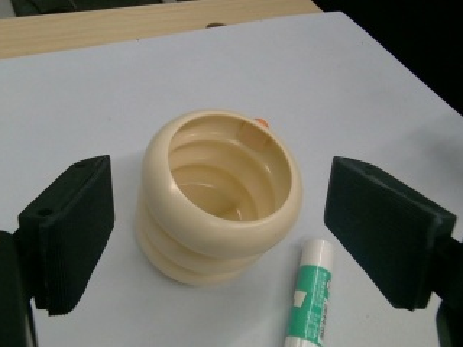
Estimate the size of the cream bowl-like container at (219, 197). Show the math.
Real size ~ 12.1 cm
Edge pixels: (147, 257), (271, 134)
Size in the image = sqrt((271 - 147)**2 + (257 - 134)**2) = 175 px
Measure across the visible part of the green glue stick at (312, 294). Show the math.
Real size ~ 2.5 cm
Edge pixels: (295, 291), (329, 297)
Size in the image = sqrt((329 - 295)**2 + (297 - 291)**2) = 35 px
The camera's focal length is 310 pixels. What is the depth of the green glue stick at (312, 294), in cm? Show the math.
Distance = focal length * real size / size in the image = 310 * 2.5 / 35 = 22.1 cm
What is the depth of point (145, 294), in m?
0.230
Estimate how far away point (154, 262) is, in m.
0.223
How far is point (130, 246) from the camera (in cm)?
24.6
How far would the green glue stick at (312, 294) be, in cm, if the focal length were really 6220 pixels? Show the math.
Distance = focal length * real size / size in the image = 6220 * 2.5 / 35 = 444.3 cm
